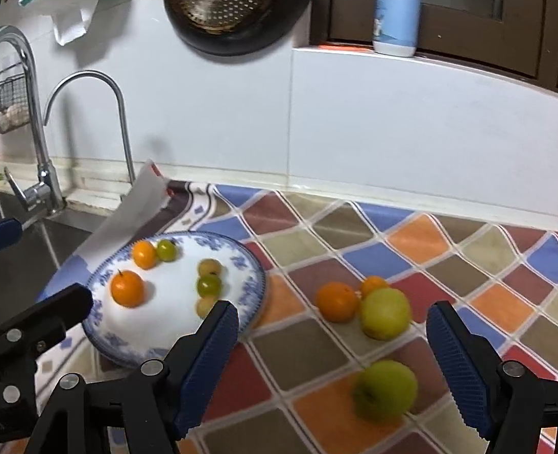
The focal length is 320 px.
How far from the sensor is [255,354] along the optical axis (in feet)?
0.890

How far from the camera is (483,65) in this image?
350 mm

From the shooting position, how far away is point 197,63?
0.415 m

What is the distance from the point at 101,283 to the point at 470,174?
0.506 meters

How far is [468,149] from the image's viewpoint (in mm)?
364

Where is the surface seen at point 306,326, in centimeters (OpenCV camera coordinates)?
(2.5, 9.8, 29.9)

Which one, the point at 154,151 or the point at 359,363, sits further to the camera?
the point at 154,151

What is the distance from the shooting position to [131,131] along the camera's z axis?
511 mm

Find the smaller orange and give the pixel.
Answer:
[373,284]

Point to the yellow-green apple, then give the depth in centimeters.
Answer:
(386, 312), 26.1 centimeters

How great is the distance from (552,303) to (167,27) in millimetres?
677

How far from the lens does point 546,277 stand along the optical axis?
1.063 feet

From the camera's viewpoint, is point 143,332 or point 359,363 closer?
point 359,363

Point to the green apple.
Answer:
(386,390)

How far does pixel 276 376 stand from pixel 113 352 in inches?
6.05

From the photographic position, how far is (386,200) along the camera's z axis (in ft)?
1.416

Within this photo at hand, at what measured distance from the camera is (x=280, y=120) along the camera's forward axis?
427 millimetres

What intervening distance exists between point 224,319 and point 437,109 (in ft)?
1.249

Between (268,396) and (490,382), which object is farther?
(268,396)

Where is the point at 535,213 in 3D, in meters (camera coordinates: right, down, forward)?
(0.393, -0.019, 0.369)
